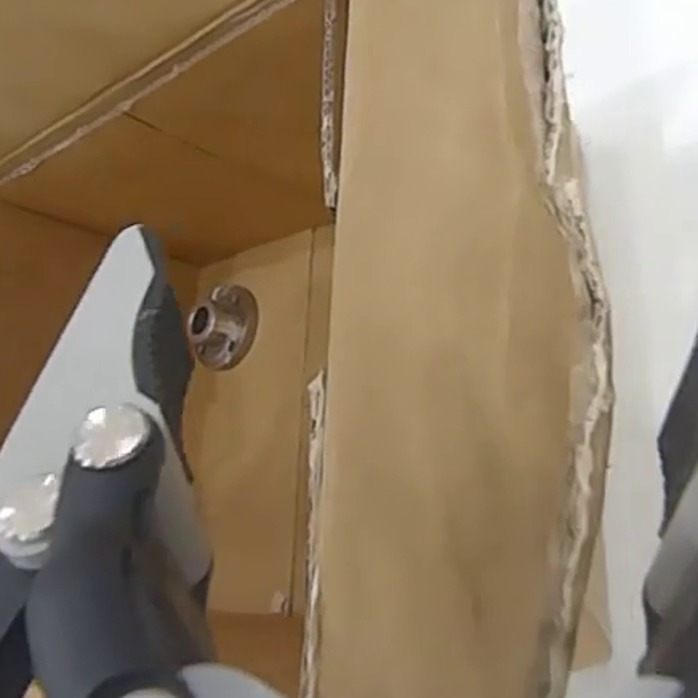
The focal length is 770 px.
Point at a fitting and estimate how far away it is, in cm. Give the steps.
Location: (221, 325)
Edge pixels: (223, 285), (223, 370)
Apparent size = 370 - 285 = 85 px
Physical size ~ 5.5 cm
Depth = focal length * physical size / apparent size = 770 * 5.5 / 85 = 49.8 cm
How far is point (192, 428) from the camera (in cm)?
49.7
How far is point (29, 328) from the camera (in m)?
0.425
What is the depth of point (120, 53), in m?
0.326
